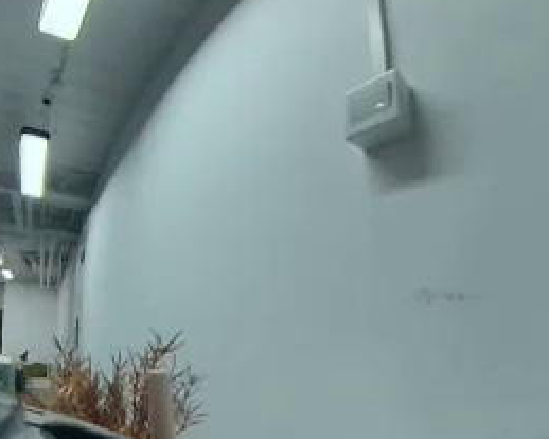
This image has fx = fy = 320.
- farther from lens, the spot at pixel 253,37 or the spot at pixel 374,359: the spot at pixel 253,37
- depth at the spot at pixel 160,257: 43.7 in
- the spot at pixel 73,189 z-depth: 130.2 in
- distance camera to the spot at pixel 119,66: 79.4 in
